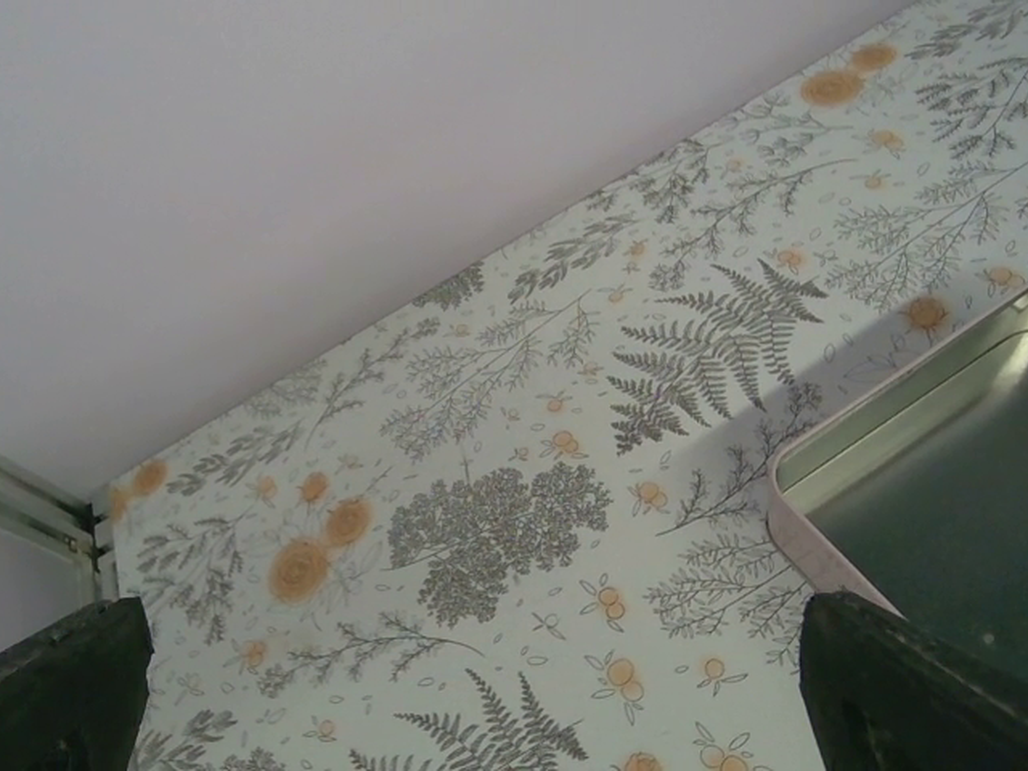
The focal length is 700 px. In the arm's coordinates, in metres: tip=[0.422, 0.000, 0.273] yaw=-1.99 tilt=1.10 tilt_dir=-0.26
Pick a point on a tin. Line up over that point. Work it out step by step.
Tin: pixel (1011, 466)
Where the gripper would land: below the picture
Gap right in the picture ≈ 0.183 m
Gap up in the picture ≈ 0.133 m
Picture right, in the arm's axes = (cos(yaw), sin(yaw)) = (cos(-1.99), sin(-1.99)) = (-0.407, -0.913)
Picture up, in the arm's axes = (-sin(yaw), cos(yaw)) = (0.913, -0.407)
Move = gap right × picture right + gap up × picture up = 0.183 × (-0.407, -0.913) + 0.133 × (0.913, -0.407) = (0.047, -0.221) m
Goal = tip + move = (0.422, 0.000) + (0.047, -0.221) = (0.469, -0.221) m
Length of the move = √(0.047² + (-0.221)²) = 0.226 m
Lined up before moving (within 0.02 m)? 0.226 ≥ 0.02, so no
